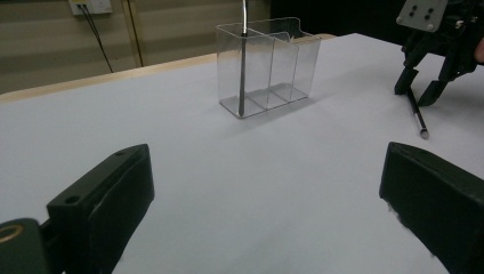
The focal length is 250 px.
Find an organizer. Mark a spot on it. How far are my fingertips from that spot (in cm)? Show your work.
Where the fingertips would meet: pixel (263, 153), depth ≈ 11.4 cm
Organizer: pixel (281, 48), depth ≈ 28.7 cm
Ahead = object depth − fingertip depth = 28.7 − 11.4 = 17.3 cm
Right of the fingertips ≈ 3.6 cm
Down from the fingertips ≈ -11.0 cm
Straight-line distance = √(ahead² + right² + down²) = √(17.3² + 3.6² + (-11.0)²) = 20.8 cm
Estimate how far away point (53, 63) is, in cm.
117.5
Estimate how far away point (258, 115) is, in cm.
32.4
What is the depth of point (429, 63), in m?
0.50
